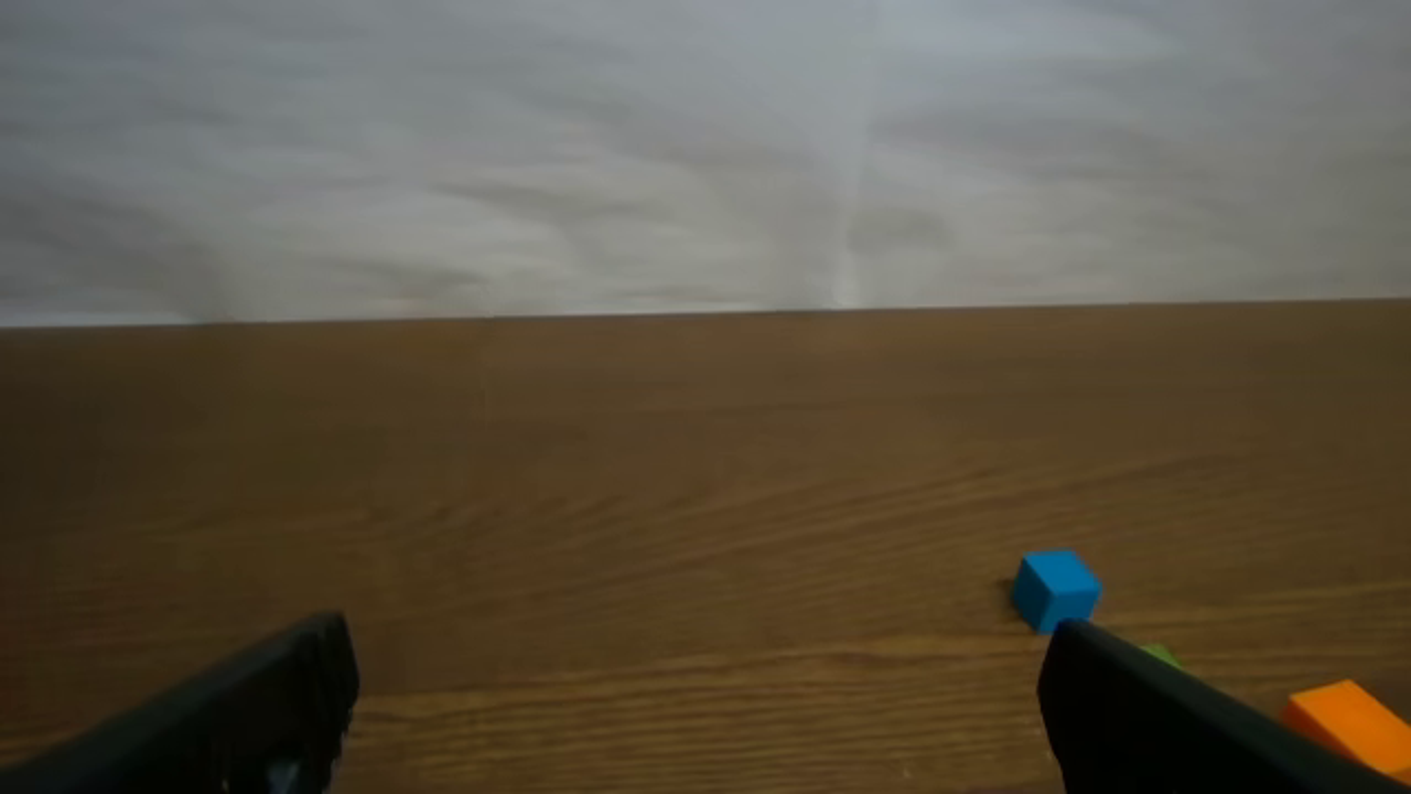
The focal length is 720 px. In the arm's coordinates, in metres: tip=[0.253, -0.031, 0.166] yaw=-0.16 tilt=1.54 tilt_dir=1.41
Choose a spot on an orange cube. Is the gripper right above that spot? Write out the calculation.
Orange cube: at (1348, 722)
Where the gripper would land: below the picture
Offset right in the picture ≈ 0.200 m
Offset up in the picture ≈ 0.087 m
Picture right, in the arm's axes = (cos(yaw), sin(yaw)) = (cos(-0.16), sin(-0.16)) = (0.987, -0.159)
Picture up, in the arm's axes = (-sin(yaw), cos(yaw)) = (0.159, 0.987)
Move = offset right · picture right + offset up · picture up = 0.200 · (0.987, -0.159) + 0.087 · (0.159, 0.987) = (0.211, 0.054) m
New position = tip + move = (0.253, -0.031) + (0.211, 0.054) = (0.464, 0.023) m
Distance to move = √(0.211² + 0.054²) = 0.218 m
Lined up (within 0.02 m)? 0.218 ≥ 0.02, so no
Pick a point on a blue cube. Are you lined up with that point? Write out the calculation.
Blue cube: at (1059, 589)
Where the gripper would land: below the picture
Offset right in the picture ≈ 0.168 m
Offset up in the picture ≈ 0.190 m
Picture right, in the arm's axes = (cos(yaw), sin(yaw)) = (cos(-0.16), sin(-0.16)) = (0.987, -0.159)
Picture up, in the arm's axes = (-sin(yaw), cos(yaw)) = (0.159, 0.987)
Move = offset right · picture right + offset up · picture up = 0.168 · (0.987, -0.159) + 0.190 · (0.159, 0.987) = (0.196, 0.161) m
New position = tip + move = (0.253, -0.031) + (0.196, 0.161) = (0.449, 0.130) m
Distance to move = √(0.196² + 0.161²) = 0.254 m
Lined up (within 0.02 m)? 0.254 ≥ 0.02, so no
